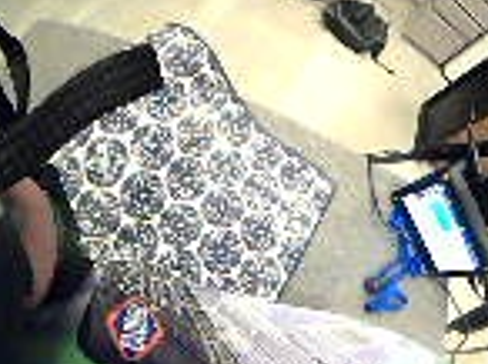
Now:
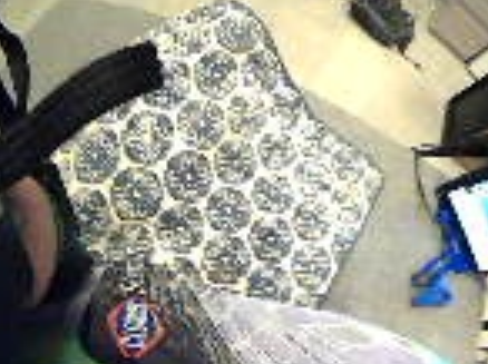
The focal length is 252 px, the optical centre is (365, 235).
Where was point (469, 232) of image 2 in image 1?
[425, 235]
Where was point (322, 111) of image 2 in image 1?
[272, 126]
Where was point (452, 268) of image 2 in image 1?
[408, 272]
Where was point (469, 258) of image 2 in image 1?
[427, 261]
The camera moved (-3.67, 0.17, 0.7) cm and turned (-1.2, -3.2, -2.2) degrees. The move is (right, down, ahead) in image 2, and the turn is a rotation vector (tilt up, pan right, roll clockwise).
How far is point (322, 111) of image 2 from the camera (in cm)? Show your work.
In image 1: (272, 126)
Lens distortion: too large to triangulate
Depth ≈ 24.3 cm
